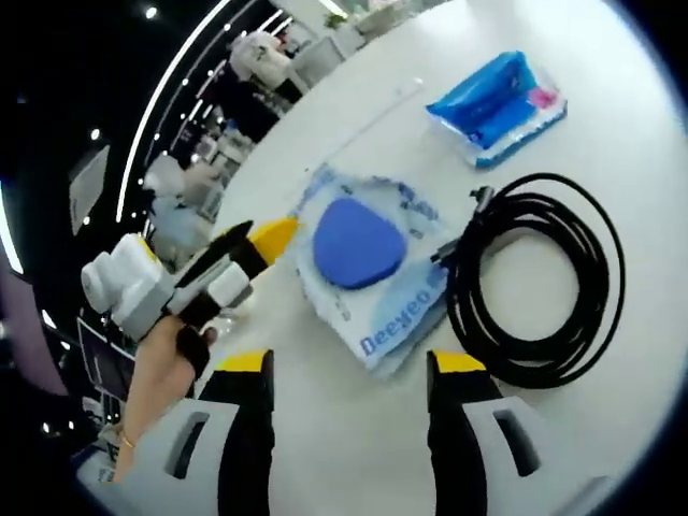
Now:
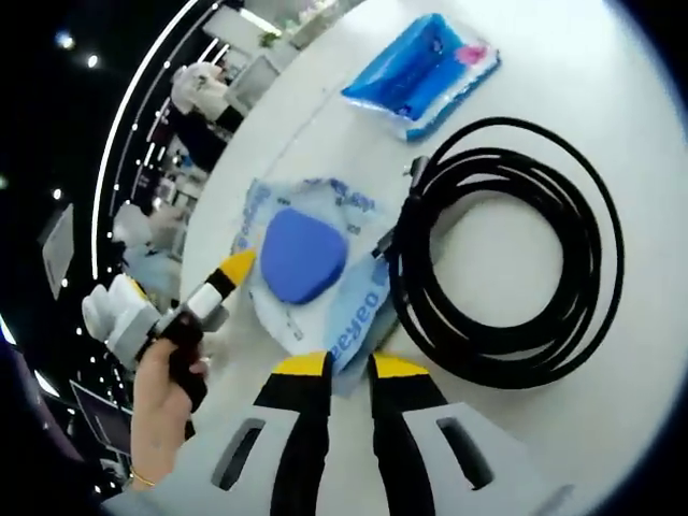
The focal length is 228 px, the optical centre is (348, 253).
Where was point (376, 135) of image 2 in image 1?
[446, 152]
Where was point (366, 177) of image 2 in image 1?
[432, 188]
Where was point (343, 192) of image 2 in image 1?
[410, 198]
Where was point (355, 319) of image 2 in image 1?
[405, 311]
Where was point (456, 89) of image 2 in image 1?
[524, 130]
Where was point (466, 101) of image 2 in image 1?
[530, 143]
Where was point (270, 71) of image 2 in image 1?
[334, 54]
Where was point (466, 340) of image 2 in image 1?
[496, 345]
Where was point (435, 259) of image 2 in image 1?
[483, 272]
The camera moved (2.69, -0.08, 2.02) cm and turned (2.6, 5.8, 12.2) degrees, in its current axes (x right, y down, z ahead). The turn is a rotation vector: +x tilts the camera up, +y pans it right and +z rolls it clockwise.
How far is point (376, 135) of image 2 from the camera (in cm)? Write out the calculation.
Match in image 1: (446, 152)
Lens distortion: too large to triangulate
Estimated depth ≈ 17.0 cm
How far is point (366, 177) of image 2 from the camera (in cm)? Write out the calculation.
Match in image 1: (432, 188)
Lens distortion: too large to triangulate
Estimated depth ≈ 16.5 cm
